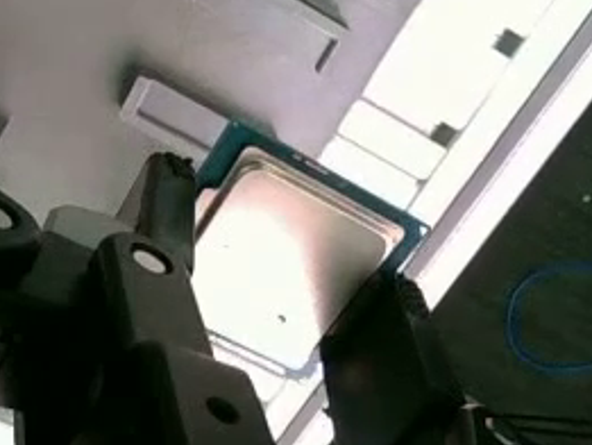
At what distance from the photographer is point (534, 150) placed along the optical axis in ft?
1.186

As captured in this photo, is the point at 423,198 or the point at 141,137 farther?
the point at 423,198

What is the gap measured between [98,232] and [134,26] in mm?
208

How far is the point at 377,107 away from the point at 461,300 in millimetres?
1071

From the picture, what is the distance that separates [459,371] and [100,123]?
1.189 metres

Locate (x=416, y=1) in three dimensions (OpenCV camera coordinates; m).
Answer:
(0.041, -0.076, 0.326)

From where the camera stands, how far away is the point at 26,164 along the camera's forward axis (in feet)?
1.087

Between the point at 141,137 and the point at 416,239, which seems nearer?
the point at 416,239

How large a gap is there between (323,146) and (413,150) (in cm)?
3.8

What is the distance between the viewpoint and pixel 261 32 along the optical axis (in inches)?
12.44

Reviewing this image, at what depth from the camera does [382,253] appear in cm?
14.8

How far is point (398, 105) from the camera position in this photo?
0.348 meters

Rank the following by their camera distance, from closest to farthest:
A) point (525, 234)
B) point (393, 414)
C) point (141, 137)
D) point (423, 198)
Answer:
1. point (393, 414)
2. point (141, 137)
3. point (423, 198)
4. point (525, 234)

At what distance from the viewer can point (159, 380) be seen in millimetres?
86

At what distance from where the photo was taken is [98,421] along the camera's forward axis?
91mm

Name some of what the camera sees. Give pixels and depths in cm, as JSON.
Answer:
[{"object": "cpu", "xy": [286, 244], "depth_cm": 14.5}]

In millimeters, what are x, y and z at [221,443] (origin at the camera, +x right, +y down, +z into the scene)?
(-7, 20, 81)

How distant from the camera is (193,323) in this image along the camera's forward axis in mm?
102
